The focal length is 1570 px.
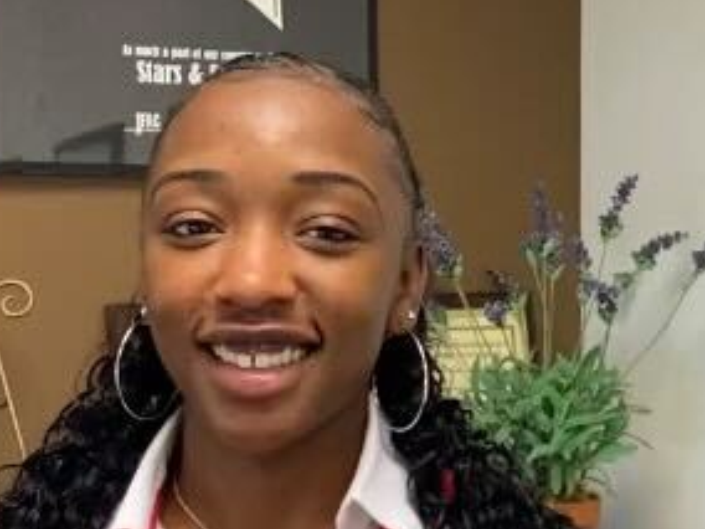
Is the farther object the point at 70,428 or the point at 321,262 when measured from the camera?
the point at 70,428

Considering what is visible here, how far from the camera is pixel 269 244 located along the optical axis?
39.9 inches

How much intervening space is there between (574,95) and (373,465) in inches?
51.9

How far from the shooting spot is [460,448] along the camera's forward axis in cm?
123

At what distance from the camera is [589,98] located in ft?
7.69

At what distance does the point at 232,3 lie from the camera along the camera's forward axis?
2.06 meters

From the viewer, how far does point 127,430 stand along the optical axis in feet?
4.01

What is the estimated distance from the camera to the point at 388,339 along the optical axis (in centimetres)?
120

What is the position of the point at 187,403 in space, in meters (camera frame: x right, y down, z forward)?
(-0.12, 0.10, 1.09)

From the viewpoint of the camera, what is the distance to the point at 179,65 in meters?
2.01

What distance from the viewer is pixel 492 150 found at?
7.50ft

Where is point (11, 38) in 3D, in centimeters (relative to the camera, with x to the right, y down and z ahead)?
(-41, -27, 188)

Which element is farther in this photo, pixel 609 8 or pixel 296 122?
pixel 609 8

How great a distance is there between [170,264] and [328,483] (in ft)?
0.69

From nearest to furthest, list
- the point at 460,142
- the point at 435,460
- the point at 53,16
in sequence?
the point at 435,460 → the point at 53,16 → the point at 460,142

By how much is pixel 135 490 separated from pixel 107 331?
83cm

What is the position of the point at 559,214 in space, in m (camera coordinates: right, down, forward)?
(0.30, -0.07, 2.32)

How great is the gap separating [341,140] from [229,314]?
0.49ft

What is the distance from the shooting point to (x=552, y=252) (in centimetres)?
213

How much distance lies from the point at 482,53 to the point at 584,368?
20.8 inches

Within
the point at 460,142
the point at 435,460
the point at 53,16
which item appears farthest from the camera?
the point at 460,142

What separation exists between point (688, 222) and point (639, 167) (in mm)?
138
